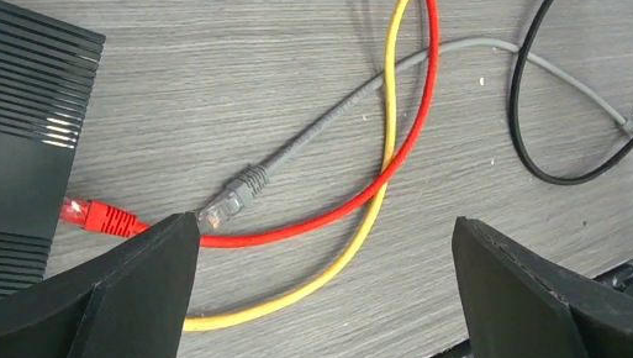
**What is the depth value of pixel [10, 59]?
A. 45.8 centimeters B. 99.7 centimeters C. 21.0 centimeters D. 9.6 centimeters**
C.

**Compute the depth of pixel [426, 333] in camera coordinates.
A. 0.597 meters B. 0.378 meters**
B.

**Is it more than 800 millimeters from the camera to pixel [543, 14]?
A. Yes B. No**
B.

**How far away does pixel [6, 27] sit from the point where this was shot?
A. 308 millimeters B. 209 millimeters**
B.

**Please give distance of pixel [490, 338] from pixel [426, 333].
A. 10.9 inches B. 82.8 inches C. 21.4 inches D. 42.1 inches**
A.

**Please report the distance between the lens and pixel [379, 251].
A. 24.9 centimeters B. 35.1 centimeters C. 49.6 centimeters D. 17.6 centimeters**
B.

